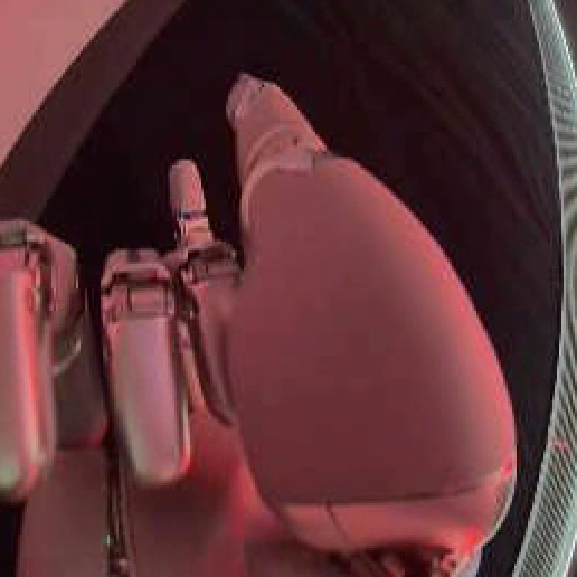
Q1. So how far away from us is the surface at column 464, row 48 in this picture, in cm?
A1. about 93.9 cm

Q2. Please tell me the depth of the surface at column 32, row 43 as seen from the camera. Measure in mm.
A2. about 127 mm

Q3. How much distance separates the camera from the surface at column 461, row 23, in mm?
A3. about 960 mm

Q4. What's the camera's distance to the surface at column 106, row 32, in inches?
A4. about 8.0 in

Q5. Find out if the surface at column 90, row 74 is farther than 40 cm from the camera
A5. no

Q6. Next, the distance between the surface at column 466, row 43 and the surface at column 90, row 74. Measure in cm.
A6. about 133.8 cm

